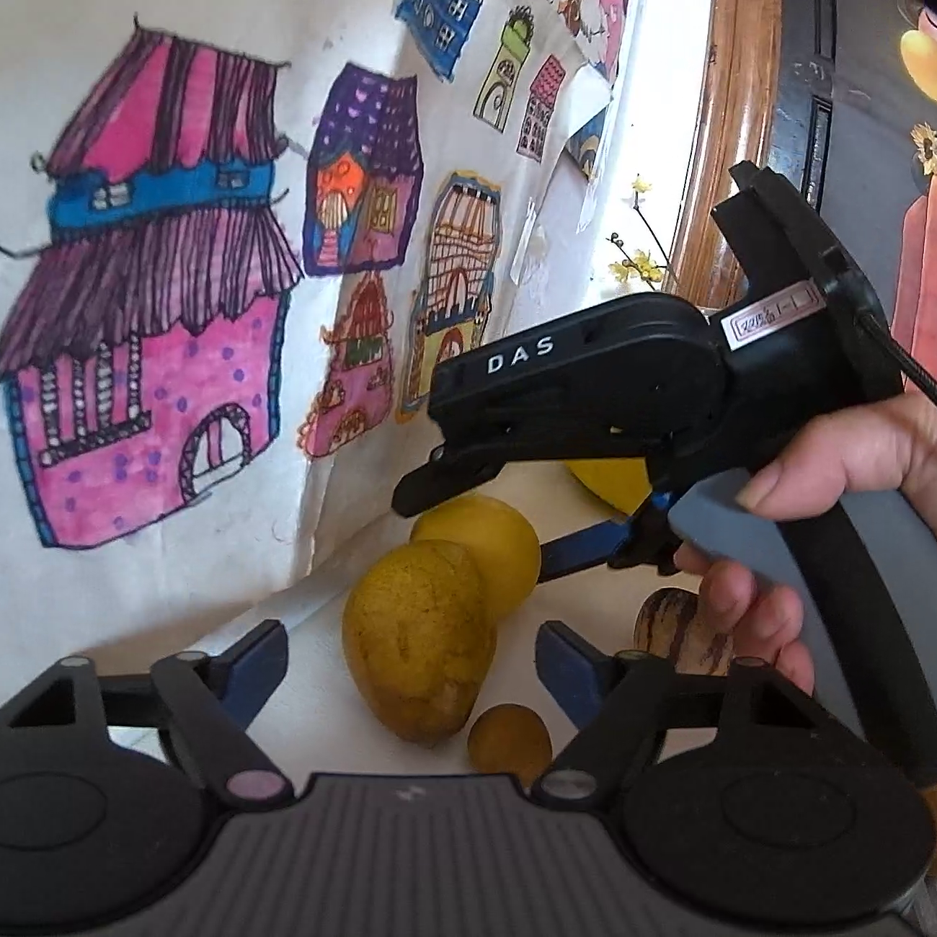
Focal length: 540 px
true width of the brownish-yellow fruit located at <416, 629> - 4.8 cm
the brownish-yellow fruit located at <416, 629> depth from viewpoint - 15.7 cm
